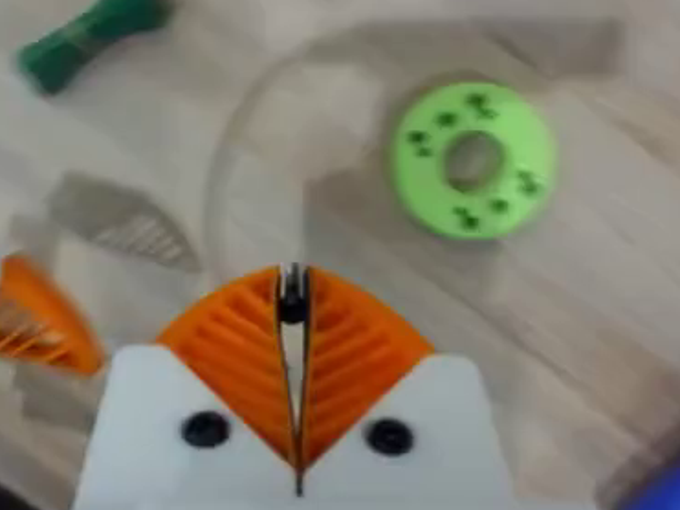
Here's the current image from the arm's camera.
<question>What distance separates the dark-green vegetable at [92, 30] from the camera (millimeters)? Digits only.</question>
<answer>368</answer>
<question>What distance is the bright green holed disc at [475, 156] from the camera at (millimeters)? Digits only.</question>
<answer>405</answer>
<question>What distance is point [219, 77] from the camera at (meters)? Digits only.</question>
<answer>0.396</answer>
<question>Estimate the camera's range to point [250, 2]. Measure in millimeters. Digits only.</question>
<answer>385</answer>
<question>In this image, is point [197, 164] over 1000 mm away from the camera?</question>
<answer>no</answer>
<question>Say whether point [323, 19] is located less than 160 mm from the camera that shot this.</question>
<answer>no</answer>
